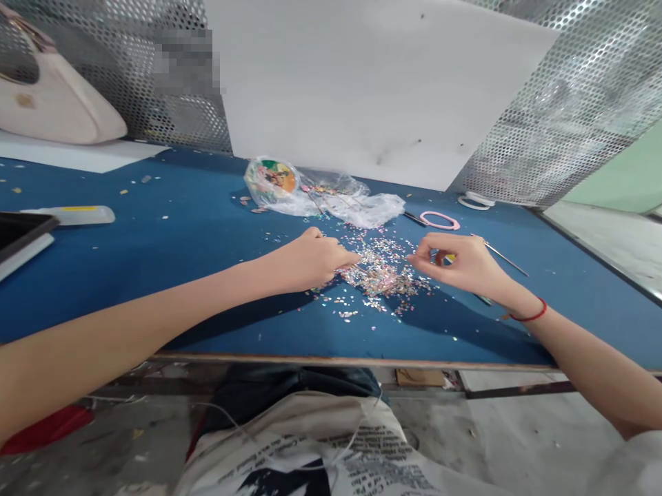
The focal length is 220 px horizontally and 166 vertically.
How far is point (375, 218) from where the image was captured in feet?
1.38

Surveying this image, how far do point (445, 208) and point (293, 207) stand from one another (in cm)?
39.2

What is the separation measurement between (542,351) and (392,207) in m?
0.35

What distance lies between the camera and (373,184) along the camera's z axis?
618mm

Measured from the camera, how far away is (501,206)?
0.62 m

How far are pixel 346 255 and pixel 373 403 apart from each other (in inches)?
13.81

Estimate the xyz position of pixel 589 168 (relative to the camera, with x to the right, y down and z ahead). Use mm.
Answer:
(754, -308, 580)

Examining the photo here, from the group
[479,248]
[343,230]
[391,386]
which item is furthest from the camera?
[391,386]

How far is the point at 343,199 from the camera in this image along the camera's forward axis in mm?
484

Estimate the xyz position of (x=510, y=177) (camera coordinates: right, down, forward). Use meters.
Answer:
(0.536, -0.278, 0.612)

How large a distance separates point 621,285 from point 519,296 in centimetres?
38.9

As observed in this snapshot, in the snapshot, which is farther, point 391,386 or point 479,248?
point 391,386

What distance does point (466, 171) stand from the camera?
60.7 centimetres

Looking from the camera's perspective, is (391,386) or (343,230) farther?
(391,386)

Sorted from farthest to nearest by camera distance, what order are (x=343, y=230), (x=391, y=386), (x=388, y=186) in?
(x=391, y=386) > (x=388, y=186) > (x=343, y=230)

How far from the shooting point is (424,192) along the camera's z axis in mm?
617

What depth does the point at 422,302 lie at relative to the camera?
28.1 centimetres

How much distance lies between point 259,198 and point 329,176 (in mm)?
240

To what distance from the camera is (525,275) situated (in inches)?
14.53

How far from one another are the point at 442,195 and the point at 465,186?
10.7 cm

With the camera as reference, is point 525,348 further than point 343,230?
No

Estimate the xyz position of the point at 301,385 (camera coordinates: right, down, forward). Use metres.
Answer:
(-0.052, 0.332, 0.402)

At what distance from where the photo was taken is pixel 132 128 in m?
0.59
